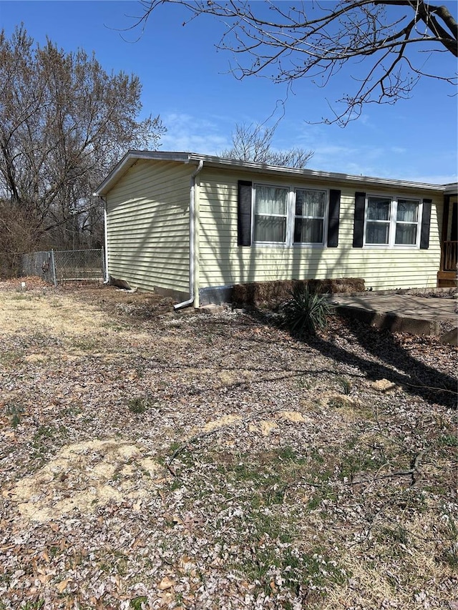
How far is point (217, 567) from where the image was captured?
1917mm

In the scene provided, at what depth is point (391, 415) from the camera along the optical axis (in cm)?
360

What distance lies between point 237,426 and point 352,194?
7.97m

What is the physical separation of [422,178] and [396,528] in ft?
39.5

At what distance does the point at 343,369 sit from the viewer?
490 centimetres

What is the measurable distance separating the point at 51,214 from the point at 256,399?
18336 mm

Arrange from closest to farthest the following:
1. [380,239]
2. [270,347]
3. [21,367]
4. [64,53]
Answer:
[21,367] < [270,347] < [380,239] < [64,53]

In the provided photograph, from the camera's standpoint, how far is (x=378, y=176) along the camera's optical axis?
9742 millimetres

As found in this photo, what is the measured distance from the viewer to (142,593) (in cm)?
178

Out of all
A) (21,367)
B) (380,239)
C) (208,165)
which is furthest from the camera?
(380,239)

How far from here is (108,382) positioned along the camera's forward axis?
169 inches

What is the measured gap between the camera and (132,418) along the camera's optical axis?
11.3 feet

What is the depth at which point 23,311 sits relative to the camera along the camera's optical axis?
8562 mm

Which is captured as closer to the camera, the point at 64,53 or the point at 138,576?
the point at 138,576

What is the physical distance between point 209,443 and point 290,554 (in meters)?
1.17

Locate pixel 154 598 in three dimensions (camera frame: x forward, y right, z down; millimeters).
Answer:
(1759, -315, 1248)

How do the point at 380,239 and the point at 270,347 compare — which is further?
the point at 380,239

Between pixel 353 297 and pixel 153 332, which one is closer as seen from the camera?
pixel 153 332

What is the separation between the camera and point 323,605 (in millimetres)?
1721

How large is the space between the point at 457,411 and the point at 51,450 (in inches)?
132

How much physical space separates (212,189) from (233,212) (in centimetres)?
65

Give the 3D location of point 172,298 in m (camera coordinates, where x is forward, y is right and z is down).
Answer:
(9.15, -1.24, -0.14)

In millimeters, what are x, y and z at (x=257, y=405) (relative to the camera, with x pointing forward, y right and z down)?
(3756, 257, 910)
